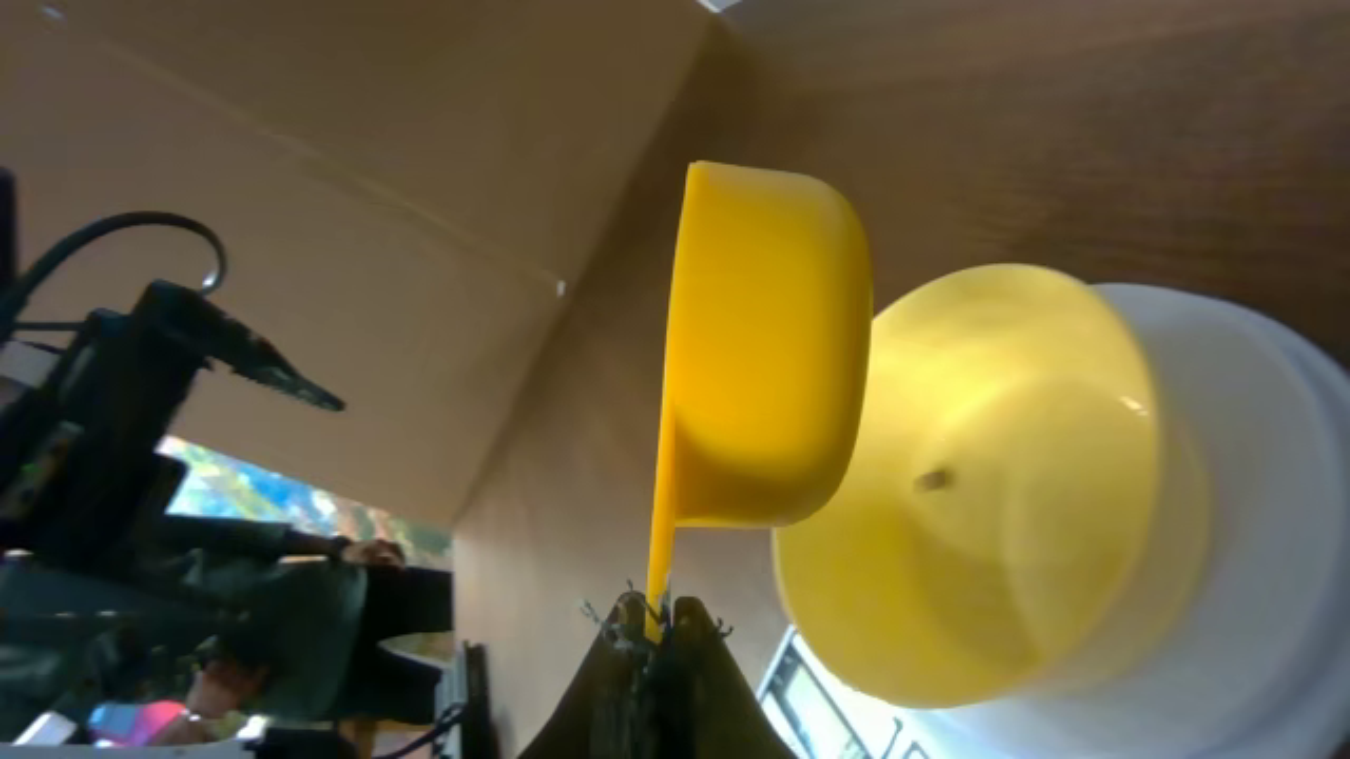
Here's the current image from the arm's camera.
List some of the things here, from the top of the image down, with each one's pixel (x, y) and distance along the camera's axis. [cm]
white plate: [1270, 454], 15.7 cm
yellow cup: [986, 534], 20.8 cm

